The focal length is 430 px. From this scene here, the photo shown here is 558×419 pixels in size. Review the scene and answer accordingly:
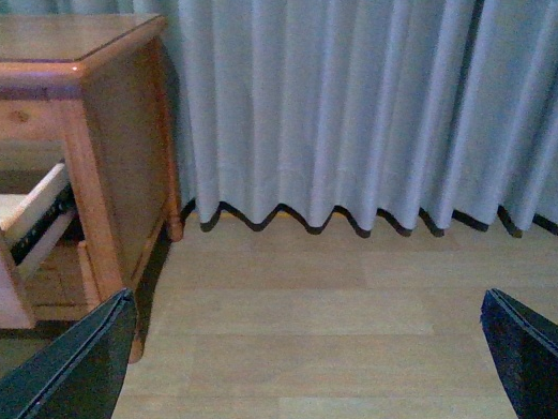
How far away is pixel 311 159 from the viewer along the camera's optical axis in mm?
995

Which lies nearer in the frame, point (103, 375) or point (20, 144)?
point (103, 375)

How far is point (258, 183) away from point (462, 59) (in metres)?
0.500

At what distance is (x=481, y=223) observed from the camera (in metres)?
1.121

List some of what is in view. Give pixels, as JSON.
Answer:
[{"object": "nightstand", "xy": [47, 49]}]

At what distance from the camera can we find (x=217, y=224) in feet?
3.646

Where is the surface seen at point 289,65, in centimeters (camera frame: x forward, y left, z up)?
(88.1, -2.2, 29.7)

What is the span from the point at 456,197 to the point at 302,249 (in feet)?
1.360

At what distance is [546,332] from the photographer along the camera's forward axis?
0.083 meters

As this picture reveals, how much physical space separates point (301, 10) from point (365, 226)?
52.3 centimetres

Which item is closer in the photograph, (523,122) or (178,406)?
(178,406)

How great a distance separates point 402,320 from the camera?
0.833 metres

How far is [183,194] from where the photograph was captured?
1043 millimetres

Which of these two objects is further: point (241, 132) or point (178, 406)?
point (241, 132)

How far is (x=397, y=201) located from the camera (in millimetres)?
1067

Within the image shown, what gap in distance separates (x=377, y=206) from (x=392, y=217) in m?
0.122

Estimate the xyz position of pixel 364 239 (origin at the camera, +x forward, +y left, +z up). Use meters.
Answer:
(1.055, -0.211, -0.074)

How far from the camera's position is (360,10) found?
32.63 inches
